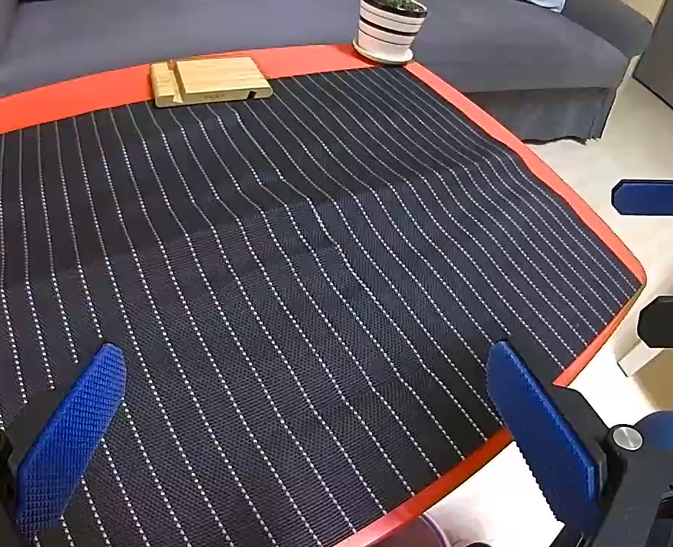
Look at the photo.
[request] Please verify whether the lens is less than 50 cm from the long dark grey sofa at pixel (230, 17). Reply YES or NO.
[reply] NO
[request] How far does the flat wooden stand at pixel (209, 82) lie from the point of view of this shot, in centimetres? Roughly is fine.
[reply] Somewhere near 43 cm.
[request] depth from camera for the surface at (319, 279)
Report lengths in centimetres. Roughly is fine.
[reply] 32 cm or so.
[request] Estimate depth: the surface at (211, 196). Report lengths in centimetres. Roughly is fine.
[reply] Close to 35 cm.
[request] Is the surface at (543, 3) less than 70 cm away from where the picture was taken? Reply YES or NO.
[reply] NO
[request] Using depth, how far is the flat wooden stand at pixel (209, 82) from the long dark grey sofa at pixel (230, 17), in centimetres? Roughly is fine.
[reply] About 36 cm.
